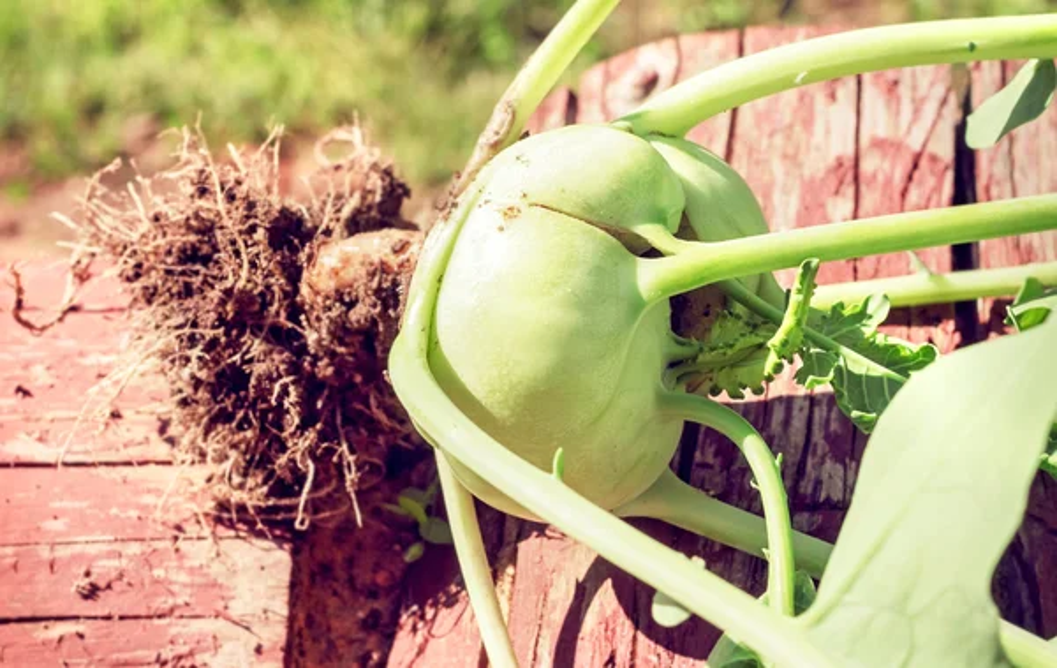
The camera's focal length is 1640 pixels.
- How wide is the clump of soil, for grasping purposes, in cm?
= 8.7
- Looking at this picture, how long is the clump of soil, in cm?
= 12.4
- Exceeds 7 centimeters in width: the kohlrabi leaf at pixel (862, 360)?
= no
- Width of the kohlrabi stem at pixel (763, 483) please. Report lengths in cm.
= 0.7
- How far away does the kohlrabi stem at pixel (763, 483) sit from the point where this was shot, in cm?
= 38.7
